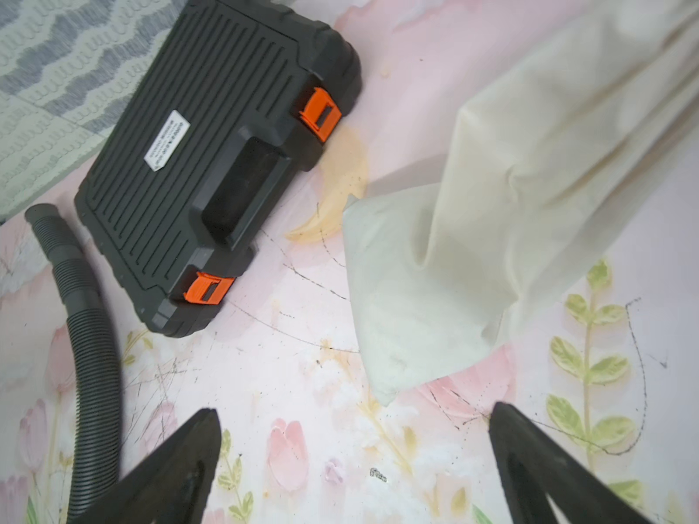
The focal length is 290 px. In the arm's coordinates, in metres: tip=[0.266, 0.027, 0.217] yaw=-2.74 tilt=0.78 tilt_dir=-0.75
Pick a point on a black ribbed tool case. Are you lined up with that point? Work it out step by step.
Black ribbed tool case: at (249, 86)
Spot straight below the gripper: (433, 362)
Error right in the picture ≈ -0.171 m
Error up in the picture ≈ 0.269 m
Picture right, in the arm's axes = (cos(yaw), sin(yaw)) = (cos(-2.74), sin(-2.74)) = (-0.920, -0.391)
Picture up, in the arm's axes = (-sin(yaw), cos(yaw)) = (0.391, -0.920)
Move = error right * picture right + error up * picture up = -0.171 * (-0.920, -0.391) + 0.269 * (0.391, -0.920) = (0.262, -0.181) m
New position = tip + move = (0.266, 0.027) + (0.262, -0.181) = (0.528, -0.154) m
Length of the move = sqrt(0.262^2 + (-0.181)^2) = 0.318 m
Lined up (within 0.02 m)? 0.318 >= 0.02, so no
